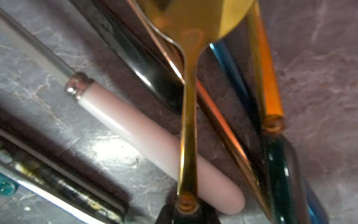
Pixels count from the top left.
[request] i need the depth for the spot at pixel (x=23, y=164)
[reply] 0.083 m.
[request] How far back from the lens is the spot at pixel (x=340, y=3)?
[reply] 0.059 m.
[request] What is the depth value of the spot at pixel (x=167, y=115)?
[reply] 0.079 m.
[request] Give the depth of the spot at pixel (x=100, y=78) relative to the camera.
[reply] 0.076 m.
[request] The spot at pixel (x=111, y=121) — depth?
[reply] 0.068 m.
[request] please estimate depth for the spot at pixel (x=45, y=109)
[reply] 0.084 m.
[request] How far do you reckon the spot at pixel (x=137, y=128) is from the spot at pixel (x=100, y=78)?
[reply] 0.024 m.
